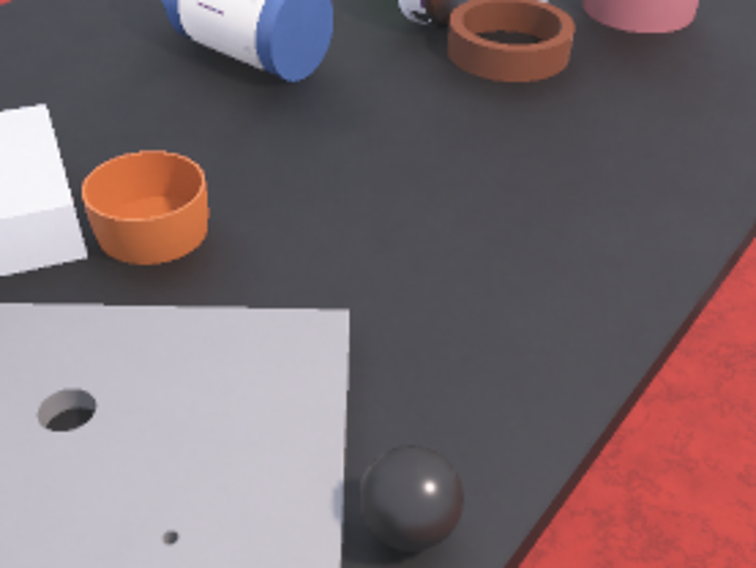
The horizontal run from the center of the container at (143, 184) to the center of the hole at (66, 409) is 15.4 cm.
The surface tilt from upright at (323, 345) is 90°.
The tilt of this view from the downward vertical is 50°.
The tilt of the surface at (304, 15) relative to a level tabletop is 90°.
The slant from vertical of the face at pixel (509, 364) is 90°.
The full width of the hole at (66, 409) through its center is 2.6 cm.
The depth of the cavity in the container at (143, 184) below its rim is 3.0 cm.
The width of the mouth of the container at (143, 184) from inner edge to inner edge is 6.5 cm.
